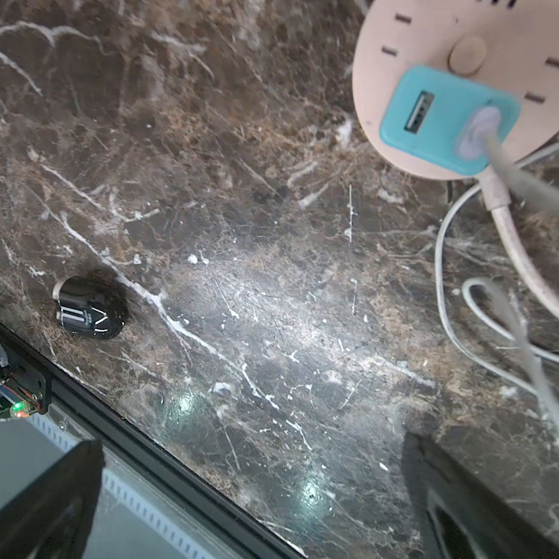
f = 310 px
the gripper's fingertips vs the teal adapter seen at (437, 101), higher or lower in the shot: Lower.
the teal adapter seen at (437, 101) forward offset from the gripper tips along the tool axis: 6.1 centimetres.
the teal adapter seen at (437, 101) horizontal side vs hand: Right.
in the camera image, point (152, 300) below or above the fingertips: Above.
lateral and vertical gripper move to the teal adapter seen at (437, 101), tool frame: Right: 6.3 centimetres and up: 9.0 centimetres.
